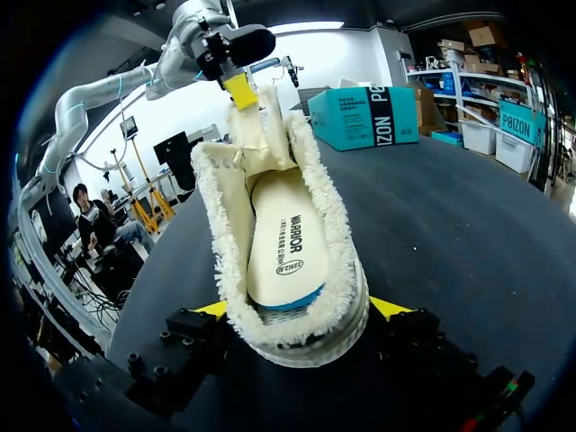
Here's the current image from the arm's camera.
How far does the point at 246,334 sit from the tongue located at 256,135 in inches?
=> They're about 6 inches apart.
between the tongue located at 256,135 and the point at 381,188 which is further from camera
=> That would be the point at 381,188.
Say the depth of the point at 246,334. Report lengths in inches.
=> Around 2 inches.
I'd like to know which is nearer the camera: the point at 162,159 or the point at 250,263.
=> Going with the point at 250,263.
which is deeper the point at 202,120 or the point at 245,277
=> Probably the point at 202,120.
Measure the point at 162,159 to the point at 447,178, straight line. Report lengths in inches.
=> Around 133 inches, point to point.
